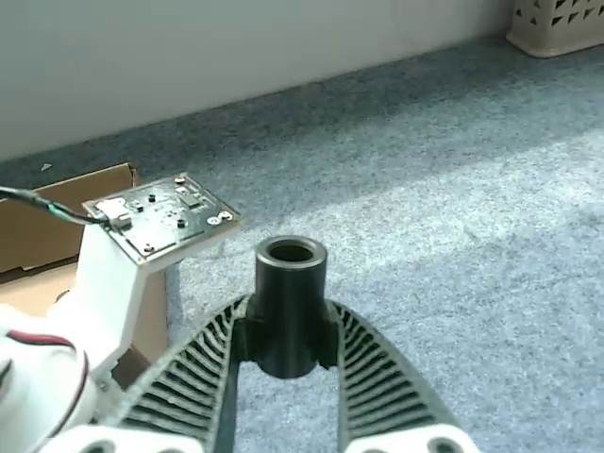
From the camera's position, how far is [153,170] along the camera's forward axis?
38.8 centimetres

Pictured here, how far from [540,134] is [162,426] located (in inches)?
13.93

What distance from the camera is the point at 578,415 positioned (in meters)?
0.197

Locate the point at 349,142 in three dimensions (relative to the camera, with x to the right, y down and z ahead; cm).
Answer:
(3.2, -7.4, 37.3)

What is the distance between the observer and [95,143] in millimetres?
436

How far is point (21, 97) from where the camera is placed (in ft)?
1.322

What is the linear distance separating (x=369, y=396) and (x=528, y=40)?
45.5 cm

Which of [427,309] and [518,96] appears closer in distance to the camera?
[427,309]

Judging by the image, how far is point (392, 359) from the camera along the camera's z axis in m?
0.096

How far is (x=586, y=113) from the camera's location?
35.1cm

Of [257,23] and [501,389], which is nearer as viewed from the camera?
[501,389]

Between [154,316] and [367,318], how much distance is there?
0.410ft

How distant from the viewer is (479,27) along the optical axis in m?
0.463

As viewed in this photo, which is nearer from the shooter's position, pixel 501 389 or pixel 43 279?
pixel 501 389

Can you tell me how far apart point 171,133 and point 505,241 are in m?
0.324

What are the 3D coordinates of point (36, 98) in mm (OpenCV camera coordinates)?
(-264, -122, 407)

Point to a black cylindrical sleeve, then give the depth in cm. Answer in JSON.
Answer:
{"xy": [291, 273], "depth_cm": 10.1}

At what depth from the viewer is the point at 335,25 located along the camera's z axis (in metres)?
0.426
